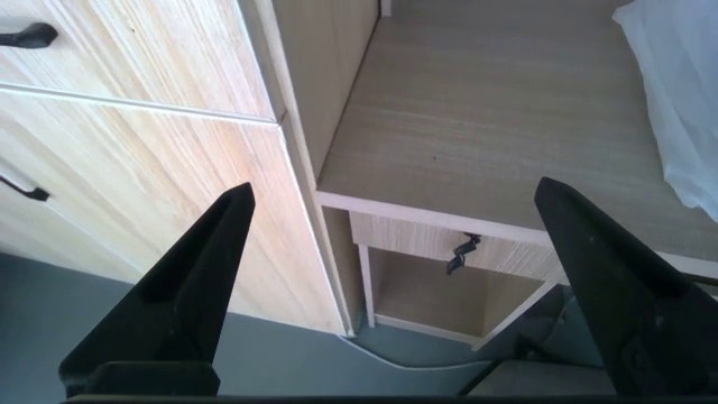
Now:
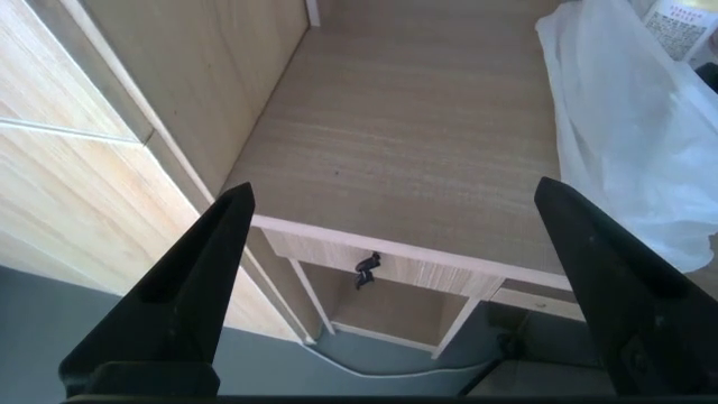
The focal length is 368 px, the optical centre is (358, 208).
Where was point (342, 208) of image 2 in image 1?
[445, 192]
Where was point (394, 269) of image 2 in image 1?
[481, 254]
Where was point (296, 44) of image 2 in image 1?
[371, 33]
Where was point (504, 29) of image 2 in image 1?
[574, 18]
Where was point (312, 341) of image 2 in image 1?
[352, 334]
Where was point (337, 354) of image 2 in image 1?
[377, 346]
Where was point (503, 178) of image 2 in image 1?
[599, 163]
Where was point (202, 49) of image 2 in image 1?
[322, 32]
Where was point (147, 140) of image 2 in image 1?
[281, 121]
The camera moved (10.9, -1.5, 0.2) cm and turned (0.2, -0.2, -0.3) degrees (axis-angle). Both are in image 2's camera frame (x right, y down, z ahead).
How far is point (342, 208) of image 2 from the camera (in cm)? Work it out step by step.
In image 1: (445, 192)
Lens distortion: small
Corrected for the turn = (445, 192) rotated by (-0.2, 0.2, 0.3) degrees = (446, 194)
Disparity in x = 446 − 342 = 104 px
Pixels from centre = 446 − 358 = 88 px
Depth = (focal length × move right − pixels from centre × move ahead) / disparity = (368 × 10.9 − 88 × 0.2) / 104 = (4011.2 − 17.6) / 104 = 3993.6 / 104 = 38.4 cm
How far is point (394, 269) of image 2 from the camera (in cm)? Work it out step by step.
In image 1: (481, 254)
Lens distortion: small
Corrected for the turn = (481, 254) rotated by (-0.2, 0.2, 0.3) degrees = (482, 256)
Disparity in x = 482 − 394 = 88 px
Pixels from centre = 482 − 358 = 124 px
Depth = (focal length × move right − pixels from centre × move ahead) / disparity = (368 × 10.9 − 124 × 0.2) / 88 = (4011.2 − 24.8) / 88 = 3986.4 / 88 = 45.3 cm
